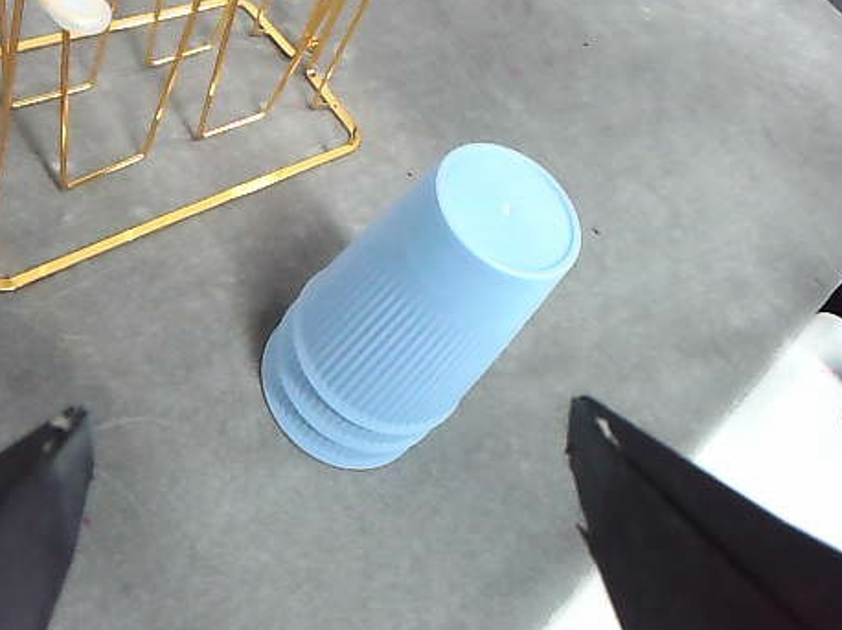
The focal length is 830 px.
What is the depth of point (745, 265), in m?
0.562
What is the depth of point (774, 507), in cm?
44.8
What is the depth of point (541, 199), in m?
0.286
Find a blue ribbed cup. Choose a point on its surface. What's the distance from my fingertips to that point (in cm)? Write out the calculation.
Where the fingertips would meet: at (338, 427), depth: about 12.3 cm
Blue ribbed cup: at (394, 331), depth: about 30.2 cm
Forward = object depth - fingertip depth = 30.2 - 12.3 = 17.9 cm
Right of the fingertips: about 2.2 cm
Down from the fingertips: about 0.8 cm
Distance = sqrt(forward^2 + right^2 + down^2) = sqrt(17.9^2 + 2.2^2 + 0.8^2) = 18.1 cm
